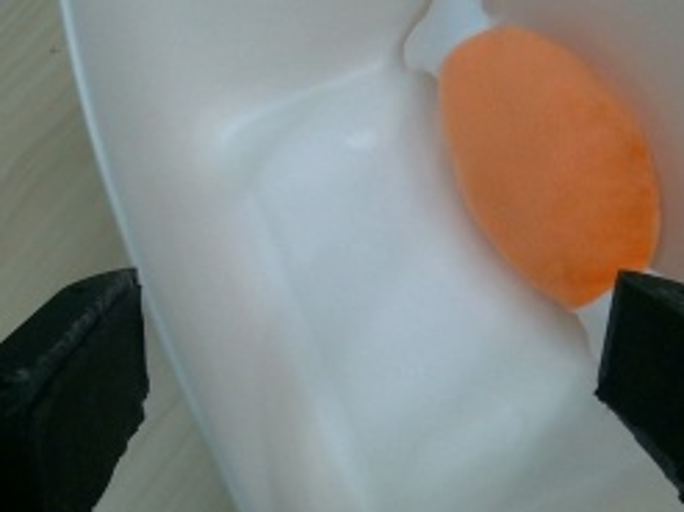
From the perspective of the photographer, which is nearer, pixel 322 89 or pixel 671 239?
pixel 671 239

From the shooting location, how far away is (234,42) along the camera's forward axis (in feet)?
0.91

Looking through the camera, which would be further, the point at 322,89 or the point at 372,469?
the point at 322,89

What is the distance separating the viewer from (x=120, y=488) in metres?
0.26

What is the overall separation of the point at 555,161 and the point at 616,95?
0.114 feet

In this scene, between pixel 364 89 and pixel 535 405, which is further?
pixel 364 89

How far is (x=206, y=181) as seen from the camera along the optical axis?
0.960ft

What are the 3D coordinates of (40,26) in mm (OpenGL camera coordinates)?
(-175, 133, -342)

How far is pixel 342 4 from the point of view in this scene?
0.28 m

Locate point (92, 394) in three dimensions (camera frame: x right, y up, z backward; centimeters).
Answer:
(-3.3, -1.8, -7.7)

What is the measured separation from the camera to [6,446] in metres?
0.06

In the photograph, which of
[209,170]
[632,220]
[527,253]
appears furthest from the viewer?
[209,170]

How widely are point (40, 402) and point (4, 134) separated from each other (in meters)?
0.31

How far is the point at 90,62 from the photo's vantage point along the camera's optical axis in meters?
0.17

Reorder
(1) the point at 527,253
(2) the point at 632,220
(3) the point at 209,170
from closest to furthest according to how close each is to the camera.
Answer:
(2) the point at 632,220 < (1) the point at 527,253 < (3) the point at 209,170

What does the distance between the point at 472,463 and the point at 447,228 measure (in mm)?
108

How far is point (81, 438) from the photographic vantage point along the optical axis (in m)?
0.07

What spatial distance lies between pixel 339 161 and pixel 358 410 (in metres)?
0.12

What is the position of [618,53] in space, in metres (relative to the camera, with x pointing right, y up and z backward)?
(0.105, 0.077, -0.232)

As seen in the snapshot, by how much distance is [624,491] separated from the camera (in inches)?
9.93

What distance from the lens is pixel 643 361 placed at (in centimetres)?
9.0

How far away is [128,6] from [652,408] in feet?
0.71

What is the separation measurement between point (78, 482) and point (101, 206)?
0.836 ft
